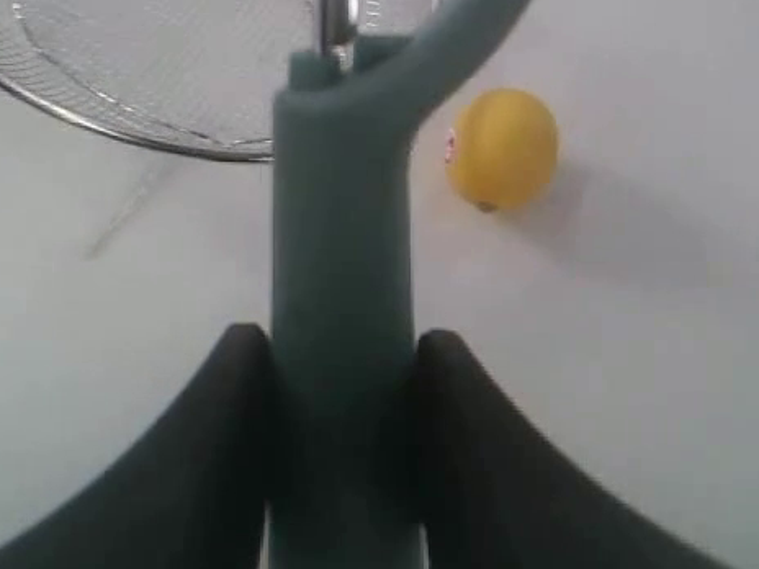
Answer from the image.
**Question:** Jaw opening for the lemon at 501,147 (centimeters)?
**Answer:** about 5.5 centimeters

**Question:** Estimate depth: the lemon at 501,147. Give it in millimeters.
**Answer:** about 393 millimeters

